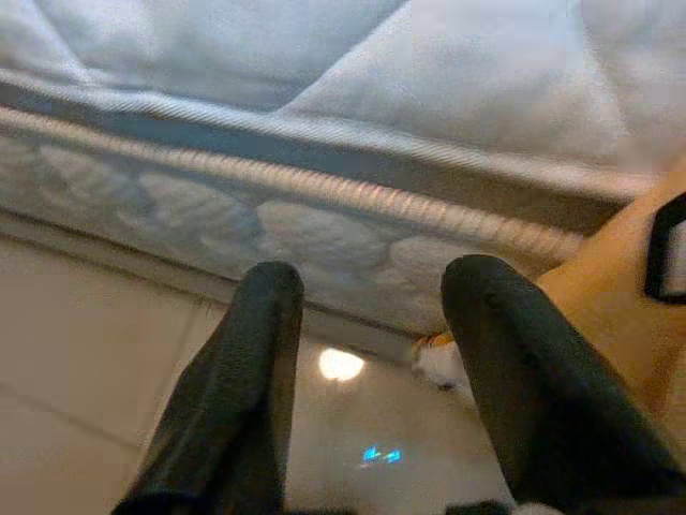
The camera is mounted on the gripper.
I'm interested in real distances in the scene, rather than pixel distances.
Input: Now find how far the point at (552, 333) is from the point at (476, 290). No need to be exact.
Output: In the real scene, the point at (476, 290) and the point at (552, 333) are separated by 0.02 m, point to point.
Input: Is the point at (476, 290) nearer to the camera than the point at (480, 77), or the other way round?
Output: Of the point at (480, 77) and the point at (476, 290), the shallower in depth is the point at (476, 290).
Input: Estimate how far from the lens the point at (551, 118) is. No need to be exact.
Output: The distance between the lens and the point at (551, 118) is 0.11 m.
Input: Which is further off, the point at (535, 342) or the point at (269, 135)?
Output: Seen from the camera, of the point at (535, 342) and the point at (269, 135) the further one is the point at (269, 135).
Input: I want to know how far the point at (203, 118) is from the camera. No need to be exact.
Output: Seen from the camera, the point at (203, 118) lies at a depth of 0.16 m.
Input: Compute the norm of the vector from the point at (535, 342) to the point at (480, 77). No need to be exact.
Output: Straight-line distance, the point at (535, 342) to the point at (480, 77): 0.08 m.
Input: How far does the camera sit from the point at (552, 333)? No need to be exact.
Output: The point at (552, 333) has a depth from the camera of 0.07 m.
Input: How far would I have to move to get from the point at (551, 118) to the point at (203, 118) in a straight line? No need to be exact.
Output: The point at (203, 118) lies at a distance from the point at (551, 118) of about 0.12 m.
